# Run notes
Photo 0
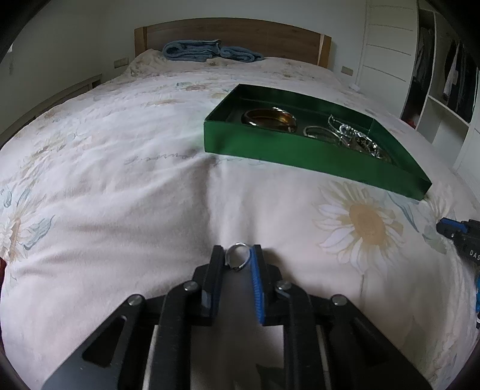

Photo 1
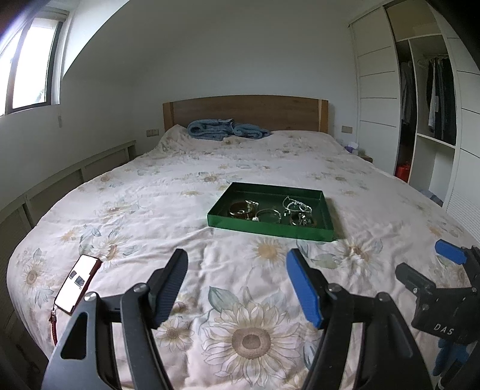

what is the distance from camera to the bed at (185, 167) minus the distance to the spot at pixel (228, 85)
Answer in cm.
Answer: My estimate is -78.4 centimeters.
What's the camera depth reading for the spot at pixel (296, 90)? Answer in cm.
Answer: 170.0 centimeters, roughly.
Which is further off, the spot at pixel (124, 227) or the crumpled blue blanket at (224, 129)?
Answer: The crumpled blue blanket at (224, 129) is further.
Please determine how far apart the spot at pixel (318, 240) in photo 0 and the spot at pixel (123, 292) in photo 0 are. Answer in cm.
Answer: It comes to 12.4 centimeters.
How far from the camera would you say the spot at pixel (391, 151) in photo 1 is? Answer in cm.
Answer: 129.7 centimeters.
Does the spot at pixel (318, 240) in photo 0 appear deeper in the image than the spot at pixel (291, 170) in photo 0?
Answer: no
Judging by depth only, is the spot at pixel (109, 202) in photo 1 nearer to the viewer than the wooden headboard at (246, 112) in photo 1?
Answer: yes
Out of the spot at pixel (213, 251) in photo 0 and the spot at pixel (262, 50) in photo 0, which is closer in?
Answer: That's the spot at pixel (213, 251) in photo 0.
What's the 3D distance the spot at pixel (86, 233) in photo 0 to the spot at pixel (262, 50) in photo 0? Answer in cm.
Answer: Somewhere around 177.0 centimeters.
